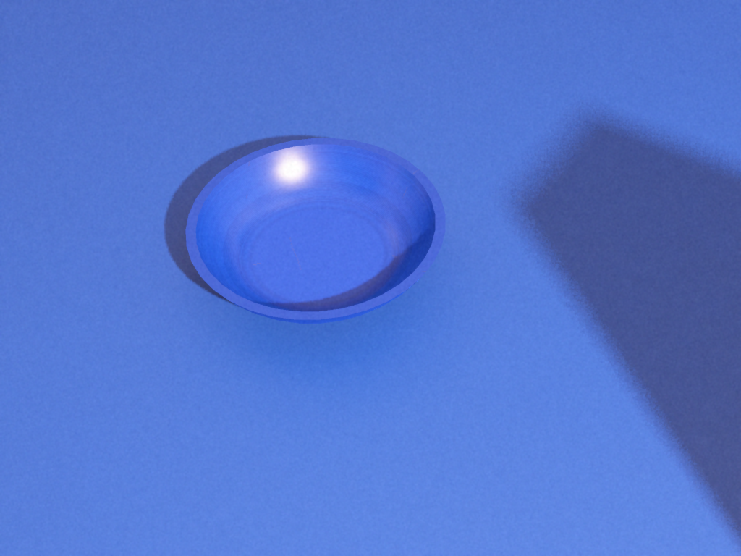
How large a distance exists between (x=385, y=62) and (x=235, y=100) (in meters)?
0.056

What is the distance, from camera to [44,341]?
36.2 cm

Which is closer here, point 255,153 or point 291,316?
point 291,316

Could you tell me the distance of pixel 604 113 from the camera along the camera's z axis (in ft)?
1.395

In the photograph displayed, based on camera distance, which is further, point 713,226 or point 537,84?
point 537,84

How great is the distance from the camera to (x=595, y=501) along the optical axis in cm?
31.9

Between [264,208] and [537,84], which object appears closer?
[264,208]

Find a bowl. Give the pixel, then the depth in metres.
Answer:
[315, 229], 0.385 metres

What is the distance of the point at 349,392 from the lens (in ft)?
1.133

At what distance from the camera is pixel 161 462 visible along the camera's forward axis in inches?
13.05

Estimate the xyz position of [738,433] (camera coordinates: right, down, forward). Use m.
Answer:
(0.098, 0.041, 0.332)

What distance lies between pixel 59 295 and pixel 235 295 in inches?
2.44

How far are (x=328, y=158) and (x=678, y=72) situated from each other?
0.444ft

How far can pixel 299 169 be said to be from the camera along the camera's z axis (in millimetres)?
393

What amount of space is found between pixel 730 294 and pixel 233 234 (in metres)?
0.150

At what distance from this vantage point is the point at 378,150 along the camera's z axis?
1.276 feet

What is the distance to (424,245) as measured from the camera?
0.366 m

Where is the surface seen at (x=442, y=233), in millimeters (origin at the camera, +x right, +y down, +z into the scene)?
(21, -13, 362)
